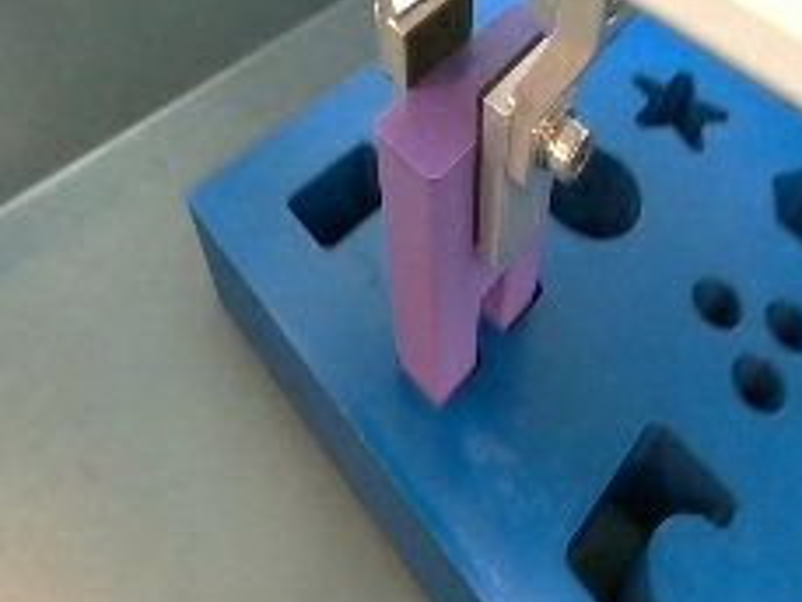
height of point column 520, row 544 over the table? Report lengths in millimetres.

Relative to the table, the height of point column 520, row 544 is 48 mm.

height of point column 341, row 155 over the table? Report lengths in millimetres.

Measured up from the table, point column 341, row 155 is at 50 mm.

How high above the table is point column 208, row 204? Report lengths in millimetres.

Point column 208, row 204 is 49 mm above the table.

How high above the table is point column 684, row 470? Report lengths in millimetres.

Point column 684, row 470 is 39 mm above the table.

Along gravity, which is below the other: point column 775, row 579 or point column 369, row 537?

The one that's lower is point column 369, row 537.

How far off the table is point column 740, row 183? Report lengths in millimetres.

Measured up from the table, point column 740, row 183 is at 49 mm.

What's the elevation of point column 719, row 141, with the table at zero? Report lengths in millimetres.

Measured up from the table, point column 719, row 141 is at 49 mm.

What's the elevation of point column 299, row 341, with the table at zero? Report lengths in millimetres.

Point column 299, row 341 is 49 mm above the table.

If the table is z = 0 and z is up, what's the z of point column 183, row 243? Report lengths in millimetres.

Measured up from the table, point column 183, row 243 is at 0 mm.

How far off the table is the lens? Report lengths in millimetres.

The camera is 206 mm above the table.

